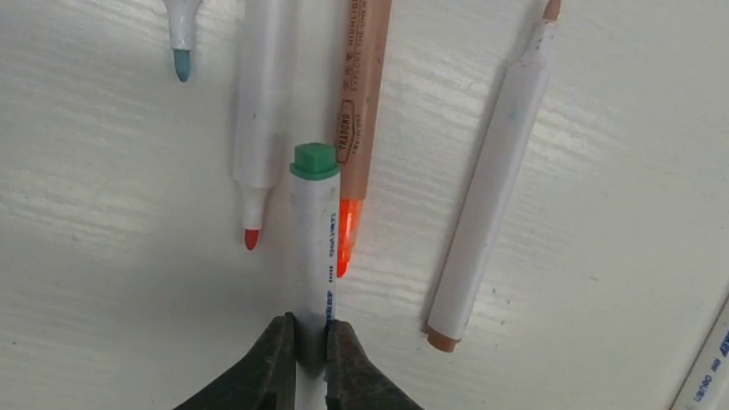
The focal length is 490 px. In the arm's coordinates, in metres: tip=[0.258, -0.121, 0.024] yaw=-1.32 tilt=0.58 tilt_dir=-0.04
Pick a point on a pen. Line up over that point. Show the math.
Pen: pixel (375, 3)
Where the gripper would land: (313, 329)
Error right in the picture ~ 0.018 m
Error up in the picture ~ 0.090 m
Picture right, in the arm's axes = (cos(yaw), sin(yaw)) = (cos(-1.32), sin(-1.32)) = (0.248, -0.969)
Picture up, in the arm's axes = (-sin(yaw), cos(yaw)) = (0.969, 0.248)
Move = error right * picture right + error up * picture up = 0.018 * (0.248, -0.969) + 0.090 * (0.969, 0.248) = (0.092, 0.005) m
Goal = tip + move = (0.258, -0.121) + (0.092, 0.005) = (0.350, -0.116) m
Distance to move = sqrt(0.092**2 + 0.005**2) = 0.092 m
Lined up before moving (within 0.02 m)? 0.092 >= 0.02, so no
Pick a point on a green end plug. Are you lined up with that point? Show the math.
Green end plug: pixel (313, 159)
Where the gripper would land: (313, 329)
Error right in the picture ~ -0.002 m
Error up in the picture ~ 0.053 m
Picture right, in the arm's axes = (cos(yaw), sin(yaw)) = (cos(-1.32), sin(-1.32)) = (0.248, -0.969)
Picture up, in the arm's axes = (-sin(yaw), cos(yaw)) = (0.969, 0.248)
Move = error right * picture right + error up * picture up = -0.002 * (0.248, -0.969) + 0.053 * (0.969, 0.248) = (0.051, 0.015) m
Goal = tip + move = (0.258, -0.121) + (0.051, 0.015) = (0.309, -0.106) m
Distance to move = sqrt(0.051**2 + 0.015**2) = 0.053 m
Lined up (within 0.02 m)? 0.053 >= 0.02, so no
